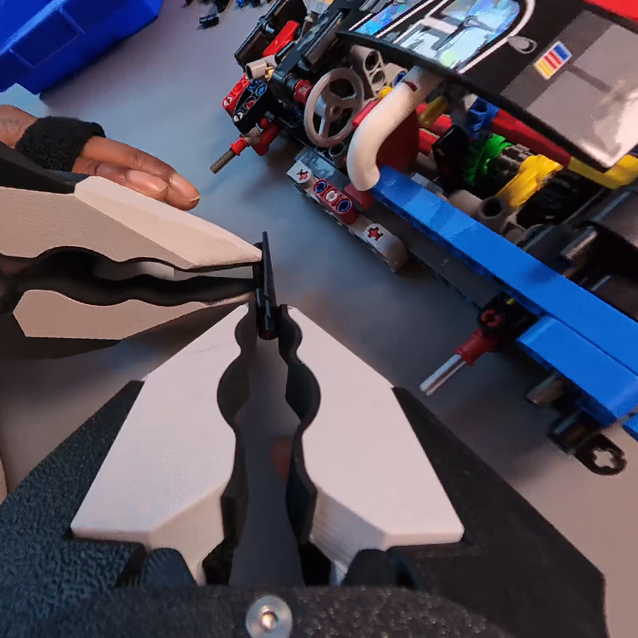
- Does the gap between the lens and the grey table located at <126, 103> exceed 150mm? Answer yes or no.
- yes
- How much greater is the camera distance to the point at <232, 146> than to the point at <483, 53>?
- roughly 107mm
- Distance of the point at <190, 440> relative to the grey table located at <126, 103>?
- roughly 331mm
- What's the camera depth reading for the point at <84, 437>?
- roughly 73mm
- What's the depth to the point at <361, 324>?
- roughly 162mm
